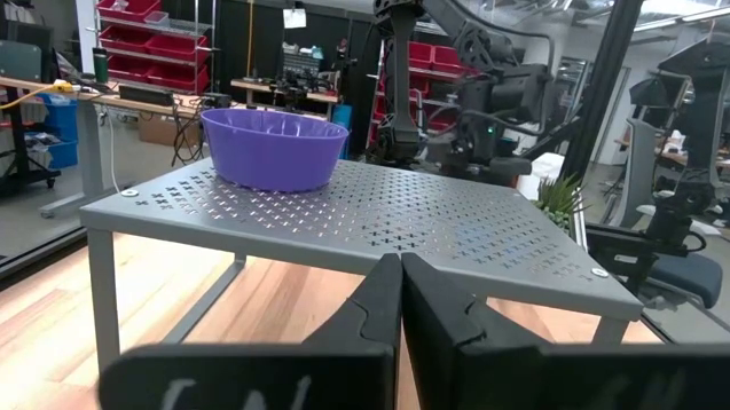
Which is further off, the point at column 280, row 138 or the point at column 181, row 79? Reply in plain English.
Between the point at column 280, row 138 and the point at column 181, row 79, the object deeper in the scene is the point at column 181, row 79.
From this vantage point, how far off is the point at column 111, row 175? Reply in plain English.
From the lens, the point at column 111, row 175 is about 3.00 m away.
the point at column 306, row 32 further from lens than the point at column 54, row 110
Yes or no?
yes
